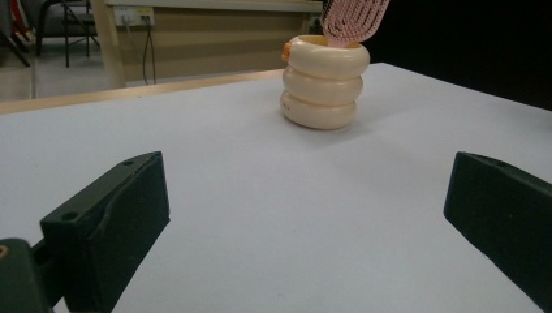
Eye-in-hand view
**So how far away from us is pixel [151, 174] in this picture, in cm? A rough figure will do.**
About 8 centimetres

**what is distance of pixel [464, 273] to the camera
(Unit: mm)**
About 195 millimetres

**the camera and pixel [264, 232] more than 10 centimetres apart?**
Yes

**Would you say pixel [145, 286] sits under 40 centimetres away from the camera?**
Yes

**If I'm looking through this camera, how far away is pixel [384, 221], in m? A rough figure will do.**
About 0.23 metres

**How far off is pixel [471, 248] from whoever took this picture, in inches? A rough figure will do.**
About 8 inches

